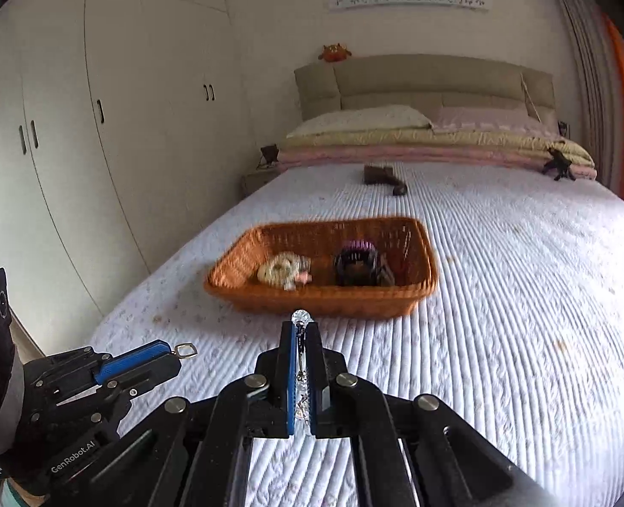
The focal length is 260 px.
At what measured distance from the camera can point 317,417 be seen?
67 mm

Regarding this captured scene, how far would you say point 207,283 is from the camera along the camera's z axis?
1.054 ft

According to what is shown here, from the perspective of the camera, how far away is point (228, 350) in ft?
0.97

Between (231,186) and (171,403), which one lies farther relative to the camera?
(231,186)

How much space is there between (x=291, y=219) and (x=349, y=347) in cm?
40.9

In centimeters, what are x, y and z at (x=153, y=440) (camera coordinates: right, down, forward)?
(-4.3, 5.2, 4.8)

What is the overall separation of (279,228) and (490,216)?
0.47 m

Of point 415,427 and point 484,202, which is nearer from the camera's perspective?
point 415,427

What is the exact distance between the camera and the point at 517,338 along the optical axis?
22.3 cm

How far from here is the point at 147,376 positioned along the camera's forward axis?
0.12m

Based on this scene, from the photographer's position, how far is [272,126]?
1920 mm

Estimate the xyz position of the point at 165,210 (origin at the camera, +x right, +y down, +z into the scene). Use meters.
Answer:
(-0.789, -0.238, 1.248)

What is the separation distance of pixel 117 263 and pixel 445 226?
4.179ft

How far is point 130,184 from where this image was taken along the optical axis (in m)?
1.02

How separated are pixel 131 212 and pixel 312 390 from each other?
132.2 cm

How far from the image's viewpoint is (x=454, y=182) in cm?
72.9

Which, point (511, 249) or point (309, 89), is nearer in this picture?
point (511, 249)

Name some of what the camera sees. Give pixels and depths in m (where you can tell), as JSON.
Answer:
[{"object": "basket", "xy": [425, 251], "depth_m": 0.299}, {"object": "wardrobe", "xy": [67, 149]}, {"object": "ring", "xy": [187, 350]}]
